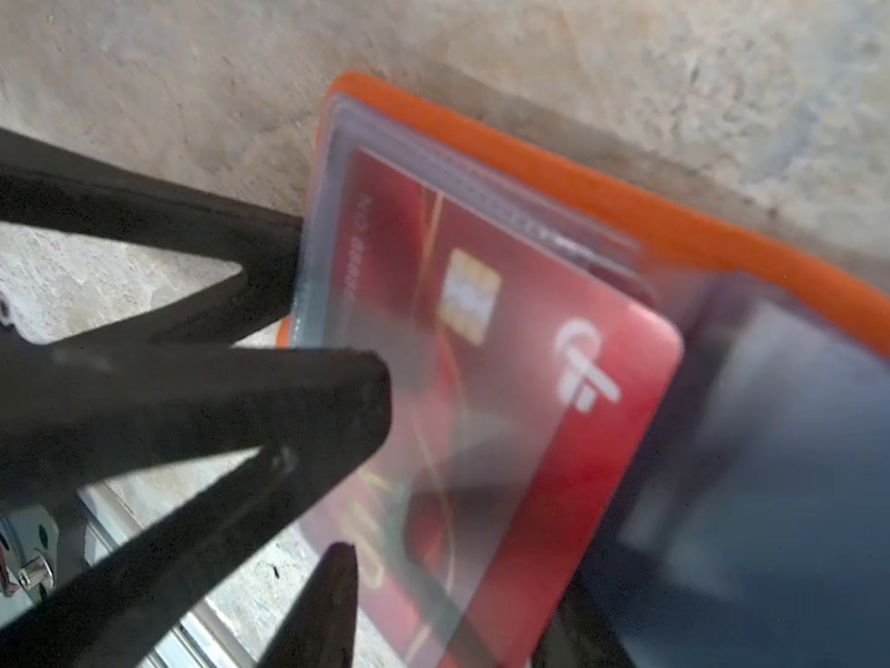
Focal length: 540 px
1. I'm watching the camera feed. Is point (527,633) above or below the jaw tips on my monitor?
Below.
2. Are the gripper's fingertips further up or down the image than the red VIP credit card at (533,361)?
Down.
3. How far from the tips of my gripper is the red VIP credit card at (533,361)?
4.8cm.
